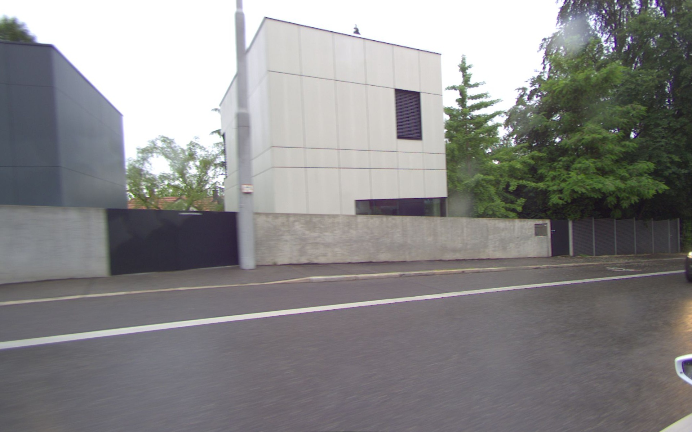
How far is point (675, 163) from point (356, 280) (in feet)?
53.7

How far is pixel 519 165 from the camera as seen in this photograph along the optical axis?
1700 cm

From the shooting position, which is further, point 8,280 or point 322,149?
point 322,149

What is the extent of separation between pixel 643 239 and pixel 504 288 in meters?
16.5

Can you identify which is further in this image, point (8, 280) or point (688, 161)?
point (688, 161)

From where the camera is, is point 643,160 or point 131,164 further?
point 131,164

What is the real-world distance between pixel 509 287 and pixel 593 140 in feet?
32.9

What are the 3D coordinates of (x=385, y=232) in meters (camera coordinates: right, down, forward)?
(1.13, 0.41, 10.92)

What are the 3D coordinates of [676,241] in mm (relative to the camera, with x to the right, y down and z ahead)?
(19034, 1242, 20598)

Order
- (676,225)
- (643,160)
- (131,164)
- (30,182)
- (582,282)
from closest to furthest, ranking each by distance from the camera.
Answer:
(582,282) < (30,182) < (643,160) < (676,225) < (131,164)

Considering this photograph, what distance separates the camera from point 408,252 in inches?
447

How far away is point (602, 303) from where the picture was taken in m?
6.35

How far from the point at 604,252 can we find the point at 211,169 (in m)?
25.9

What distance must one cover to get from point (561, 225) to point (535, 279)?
7.56m

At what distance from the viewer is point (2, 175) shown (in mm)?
9303

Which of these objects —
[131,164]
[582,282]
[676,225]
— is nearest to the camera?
[582,282]

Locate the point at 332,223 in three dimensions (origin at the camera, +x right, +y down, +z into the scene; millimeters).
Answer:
(-462, 116, 10061)

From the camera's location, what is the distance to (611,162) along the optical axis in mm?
15604

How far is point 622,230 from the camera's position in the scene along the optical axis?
1748 cm

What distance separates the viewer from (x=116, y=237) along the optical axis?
755 cm

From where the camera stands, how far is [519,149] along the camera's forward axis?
17279 millimetres

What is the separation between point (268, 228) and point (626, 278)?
9.52m

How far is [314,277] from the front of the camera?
8.00 meters
